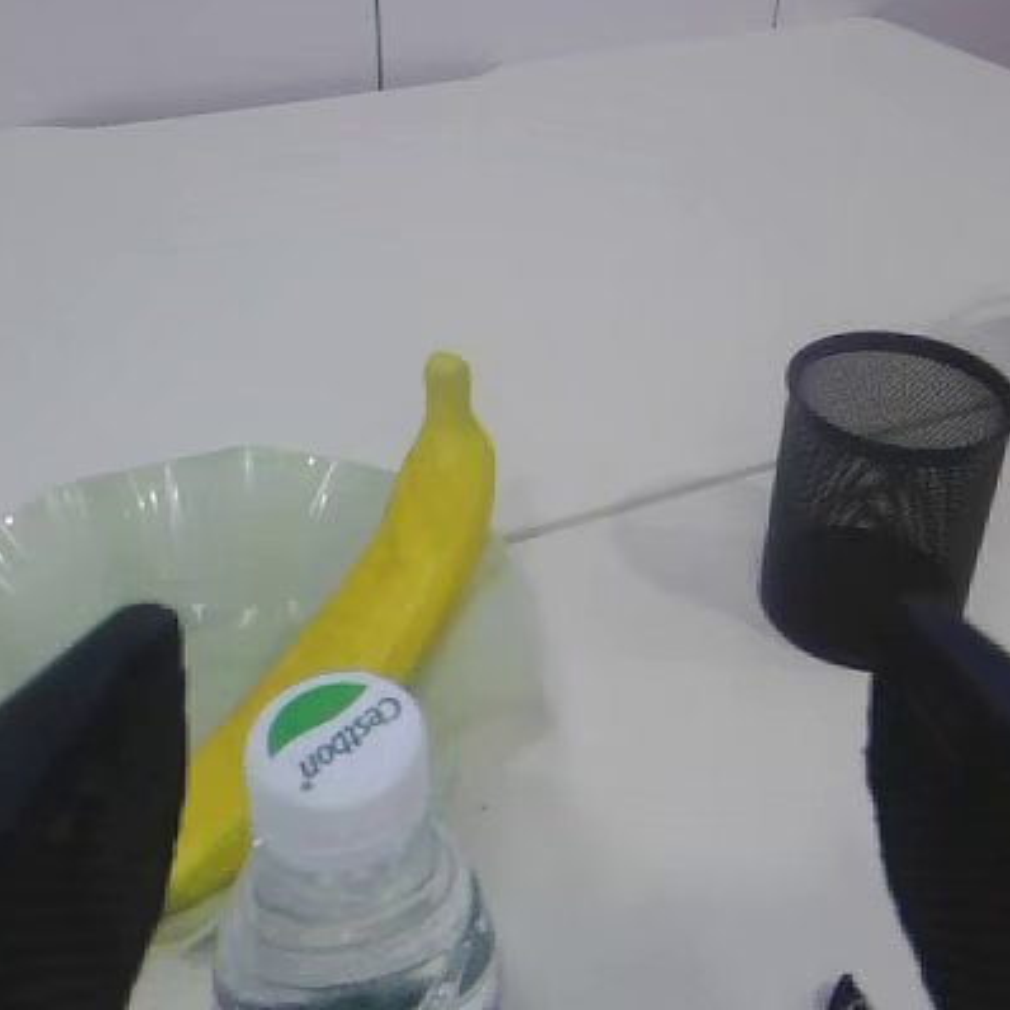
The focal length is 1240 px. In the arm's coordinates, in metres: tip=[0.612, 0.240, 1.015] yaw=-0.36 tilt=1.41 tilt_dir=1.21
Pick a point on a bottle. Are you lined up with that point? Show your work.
Bottle: at (359, 909)
Going straight down, the gripper lands: below the picture
Offset right in the picture ≈ -0.024 m
Offset up in the picture ≈ 0.055 m
Picture right, in the arm's axes = (cos(yaw), sin(yaw)) = (cos(-0.36), sin(-0.36)) = (0.936, -0.352)
Picture up, in the arm's axes = (-sin(yaw), cos(yaw)) = (0.352, 0.936)
Move = offset right · picture right + offset up · picture up = -0.024 · (0.936, -0.352) + 0.055 · (0.352, 0.936) = (-0.003, 0.060) m
Target = tip + move = (0.612, 0.240) + (-0.003, 0.060) = (0.609, 0.300) m
Length of the move = √((-0.003)² + 0.060²) = 0.060 m
Lined up (within 0.02 m)? 0.060 ≥ 0.02, so no
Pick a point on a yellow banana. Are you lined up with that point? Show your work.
Yellow banana: at (404, 590)
Going straight down, the gripper lands: below the picture
Offset right in the picture ≈ -0.030 m
Offset up in the picture ≈ 0.245 m
Picture right, in the arm's axes = (cos(yaw), sin(yaw)) = (cos(-0.36), sin(-0.36)) = (0.936, -0.352)
Picture up, in the arm's axes = (-sin(yaw), cos(yaw)) = (0.352, 0.936)
Move = offset right · picture right + offset up · picture up = -0.030 · (0.936, -0.352) + 0.245 · (0.352, 0.936) = (0.058, 0.240) m
Target = tip + move = (0.612, 0.240) + (0.058, 0.240) = (0.670, 0.480) m
Length of the move = √(0.058² + 0.240²) = 0.247 m
Lined up (within 0.02 m)? 0.247 ≥ 0.02, so no
